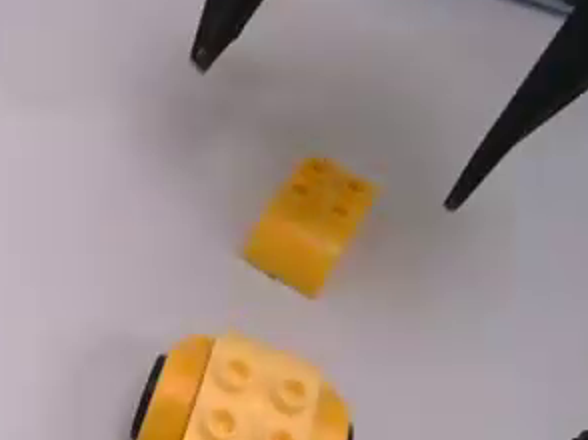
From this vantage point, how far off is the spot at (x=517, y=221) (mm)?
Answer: It's about 356 mm away.
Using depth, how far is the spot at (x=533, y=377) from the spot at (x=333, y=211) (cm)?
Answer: It comes to 9.4 cm.
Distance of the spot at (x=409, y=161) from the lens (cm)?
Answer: Roughly 36.3 cm from the viewpoint.
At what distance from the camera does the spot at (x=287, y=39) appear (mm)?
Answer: I'd say 402 mm.
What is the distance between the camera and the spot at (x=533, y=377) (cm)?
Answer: 29.9 cm, roughly.
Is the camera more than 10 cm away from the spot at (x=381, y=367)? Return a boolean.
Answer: true
